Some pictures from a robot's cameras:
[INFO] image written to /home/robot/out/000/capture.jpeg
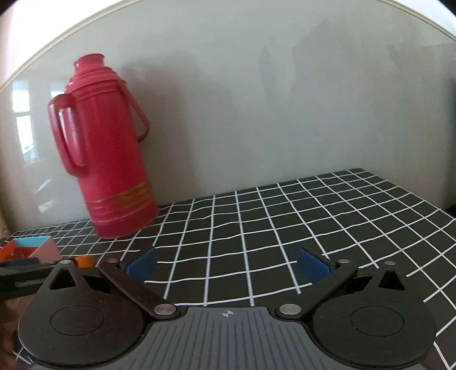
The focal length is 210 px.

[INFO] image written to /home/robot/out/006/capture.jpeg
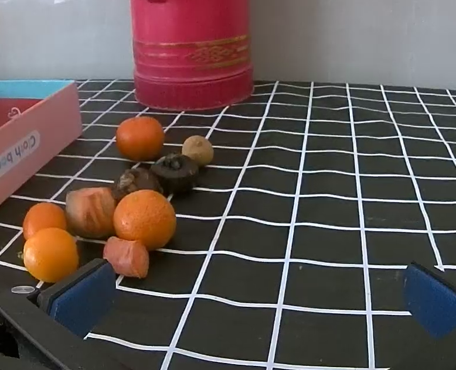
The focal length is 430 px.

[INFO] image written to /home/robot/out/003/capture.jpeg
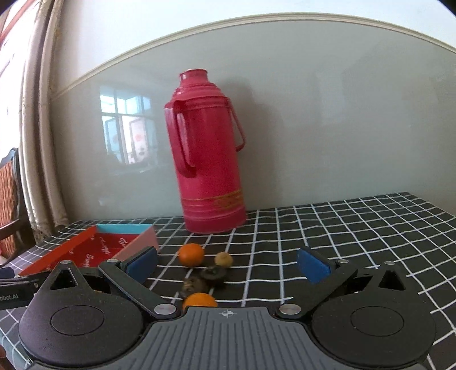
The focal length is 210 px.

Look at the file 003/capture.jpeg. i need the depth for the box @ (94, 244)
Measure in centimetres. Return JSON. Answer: {"estimate_cm": 40.5}
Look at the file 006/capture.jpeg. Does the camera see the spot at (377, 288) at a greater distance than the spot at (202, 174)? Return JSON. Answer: {"estimate": false}
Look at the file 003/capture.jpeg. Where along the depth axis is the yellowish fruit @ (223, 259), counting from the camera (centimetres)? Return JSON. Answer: {"estimate_cm": 31.1}
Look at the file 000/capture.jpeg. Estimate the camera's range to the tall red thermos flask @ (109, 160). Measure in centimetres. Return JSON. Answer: {"estimate_cm": 32.8}
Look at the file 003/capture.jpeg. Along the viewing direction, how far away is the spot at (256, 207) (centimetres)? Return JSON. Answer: {"estimate_cm": 57.8}
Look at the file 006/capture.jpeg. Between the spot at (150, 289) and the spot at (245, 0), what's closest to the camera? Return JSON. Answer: {"estimate": "spot at (150, 289)"}
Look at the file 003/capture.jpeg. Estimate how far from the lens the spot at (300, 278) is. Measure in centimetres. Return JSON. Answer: {"estimate_cm": 26.3}
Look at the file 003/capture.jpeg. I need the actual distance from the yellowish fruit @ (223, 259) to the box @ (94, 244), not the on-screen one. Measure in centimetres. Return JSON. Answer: {"estimate_cm": 30.7}
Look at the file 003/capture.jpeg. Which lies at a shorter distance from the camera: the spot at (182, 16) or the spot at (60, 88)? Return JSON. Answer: {"estimate": "spot at (182, 16)"}
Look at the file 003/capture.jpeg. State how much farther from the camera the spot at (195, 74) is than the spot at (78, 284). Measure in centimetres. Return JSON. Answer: {"estimate_cm": 35.7}
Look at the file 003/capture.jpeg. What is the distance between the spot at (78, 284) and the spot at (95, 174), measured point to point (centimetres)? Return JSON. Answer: {"estimate_cm": 73.8}
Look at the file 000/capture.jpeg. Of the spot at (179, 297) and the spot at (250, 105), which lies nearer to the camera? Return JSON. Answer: {"estimate": "spot at (179, 297)"}
